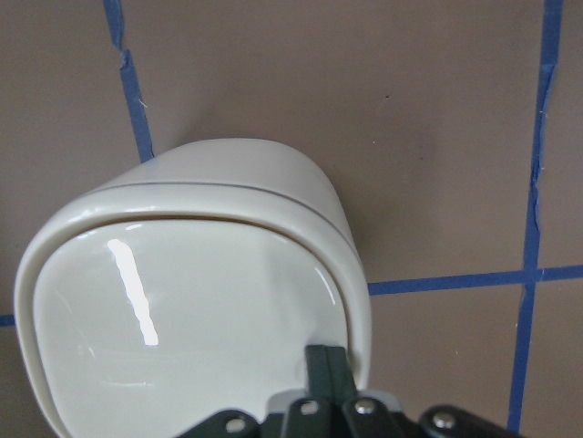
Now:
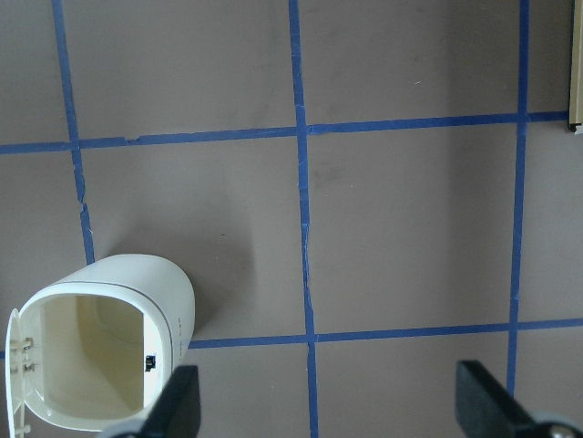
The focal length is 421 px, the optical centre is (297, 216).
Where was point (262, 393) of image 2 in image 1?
[439, 363]
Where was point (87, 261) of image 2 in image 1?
[142, 158]
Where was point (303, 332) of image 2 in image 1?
[518, 267]
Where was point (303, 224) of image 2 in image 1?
[545, 67]
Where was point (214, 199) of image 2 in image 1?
[373, 23]
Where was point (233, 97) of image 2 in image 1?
out of view
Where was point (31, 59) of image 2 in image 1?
out of view
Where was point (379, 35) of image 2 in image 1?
out of view
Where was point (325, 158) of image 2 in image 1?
out of view
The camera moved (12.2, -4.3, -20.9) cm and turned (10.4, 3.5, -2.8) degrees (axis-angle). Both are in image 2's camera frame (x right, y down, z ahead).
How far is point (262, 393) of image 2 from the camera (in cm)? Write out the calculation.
Match in image 1: (439, 363)
Lens distortion: small
Without the rotation = (439, 363) rotated by (-10.4, -3.5, 2.8) degrees = (412, 459)
Parallax in x = 412 - 262 = 150 px
Pixels from centre = 412 - 297 = 115 px
Depth = (focal length · move right - pixels from centre · move ahead) / parallax = (421 · 12.2 - 115 · (-20.9)) / 150 = (5136.2 - (-2403.5)) / 150 = 7539.7 / 150 = 50.3 cm
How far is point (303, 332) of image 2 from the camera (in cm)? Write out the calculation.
Match in image 1: (518, 267)
Lens distortion: small
Without the rotation = (518, 267) rotated by (-10.4, -3.5, 2.8) degrees = (490, 355)
Parallax in x = 490 - 303 = 187 px
Pixels from centre = 490 - 297 = 193 px
Depth = (focal length · move right - pixels from centre · move ahead) / parallax = (421 · 12.2 - 193 · (-20.9)) / 187 = (5136.2 - (-4033.7)) / 187 = 9169.9 / 187 = 49.0 cm
